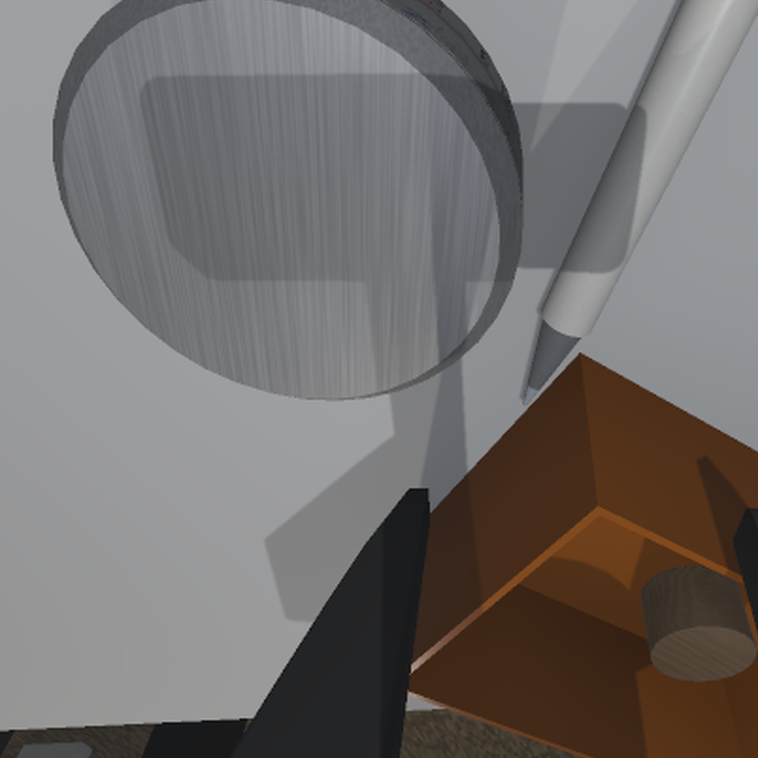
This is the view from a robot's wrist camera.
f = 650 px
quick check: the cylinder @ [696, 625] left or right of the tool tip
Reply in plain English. right
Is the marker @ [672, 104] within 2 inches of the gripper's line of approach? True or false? False
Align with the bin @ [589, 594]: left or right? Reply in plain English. Right, no doubt.
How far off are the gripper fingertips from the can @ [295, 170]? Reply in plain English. About 3.5 inches from the can @ [295, 170].
